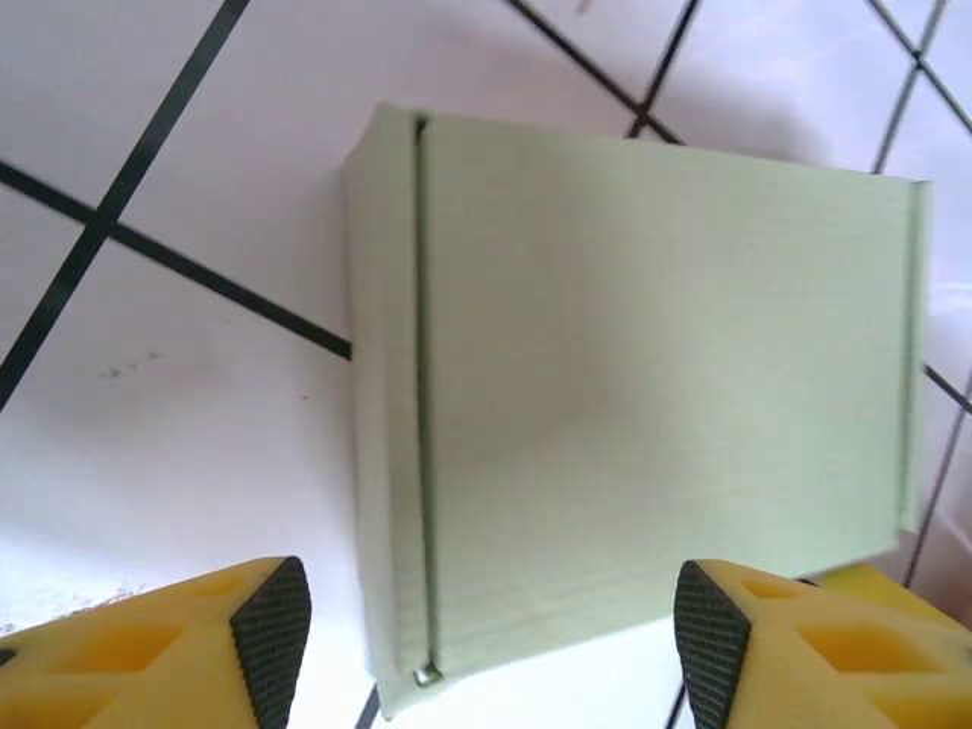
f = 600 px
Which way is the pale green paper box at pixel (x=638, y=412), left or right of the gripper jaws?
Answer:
I'm going with right.
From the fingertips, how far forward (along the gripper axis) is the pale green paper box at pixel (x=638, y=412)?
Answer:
Estimated 4.2 cm.
